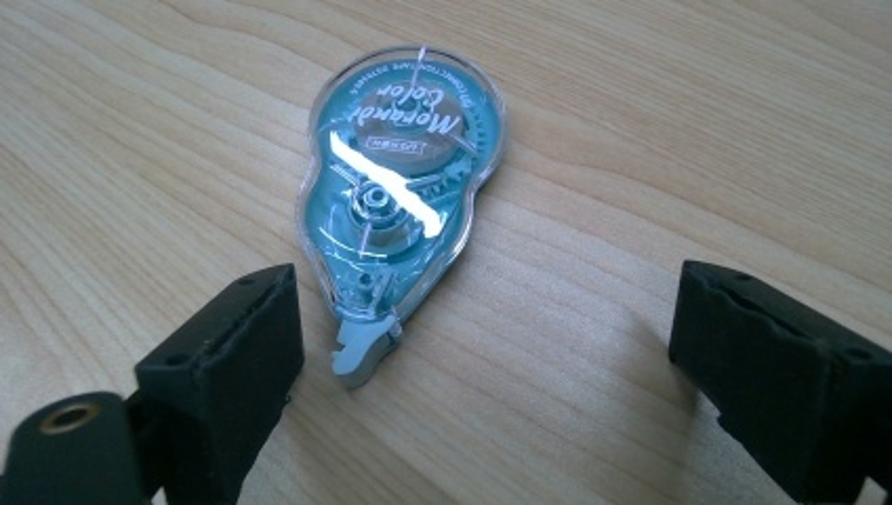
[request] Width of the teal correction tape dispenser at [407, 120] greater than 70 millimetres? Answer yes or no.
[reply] No
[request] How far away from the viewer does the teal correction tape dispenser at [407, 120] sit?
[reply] 11.5 centimetres
